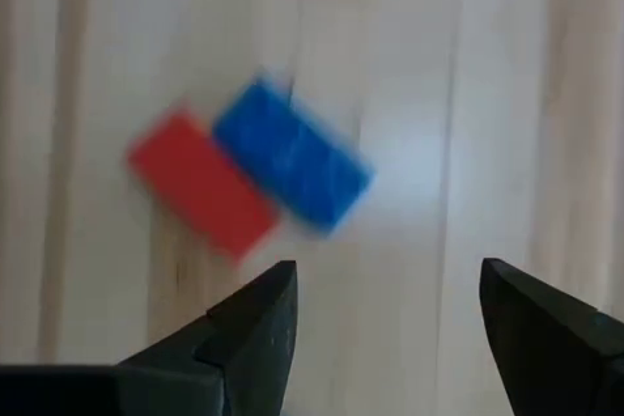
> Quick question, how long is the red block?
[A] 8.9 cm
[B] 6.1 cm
B
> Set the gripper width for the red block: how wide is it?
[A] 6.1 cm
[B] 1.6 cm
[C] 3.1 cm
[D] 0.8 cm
C
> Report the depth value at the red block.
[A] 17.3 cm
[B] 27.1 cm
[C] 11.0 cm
A
